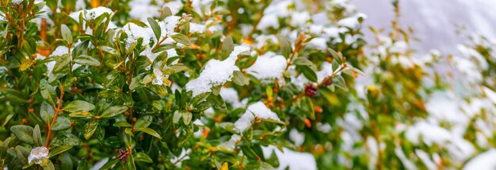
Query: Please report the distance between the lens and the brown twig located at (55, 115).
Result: Roughly 37.4 cm.
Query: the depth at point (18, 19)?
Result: Roughly 37.7 cm.
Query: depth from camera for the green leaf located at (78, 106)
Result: Roughly 36.5 cm.
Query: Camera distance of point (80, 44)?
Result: Roughly 38.5 cm.
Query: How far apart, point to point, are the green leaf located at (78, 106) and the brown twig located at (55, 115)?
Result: Roughly 2.2 cm.
